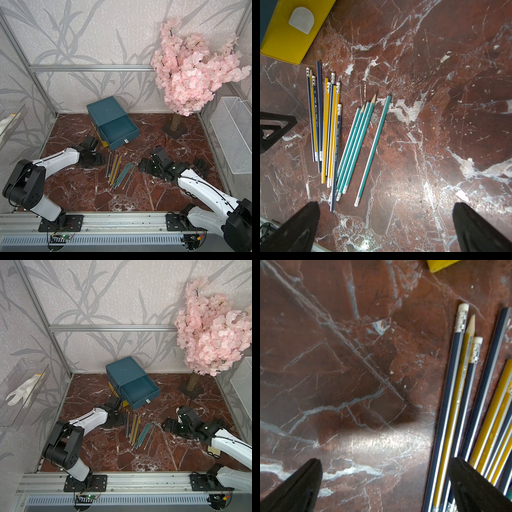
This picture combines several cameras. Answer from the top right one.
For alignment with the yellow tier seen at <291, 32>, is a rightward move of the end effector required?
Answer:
No.
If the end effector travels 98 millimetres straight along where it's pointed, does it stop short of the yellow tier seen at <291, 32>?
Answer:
Yes.
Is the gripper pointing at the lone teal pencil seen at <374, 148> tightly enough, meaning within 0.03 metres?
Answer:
No.
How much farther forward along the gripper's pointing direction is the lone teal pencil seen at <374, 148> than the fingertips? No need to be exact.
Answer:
In the pointing direction, the distance still to close between the jaws and the lone teal pencil seen at <374, 148> is 5 inches.
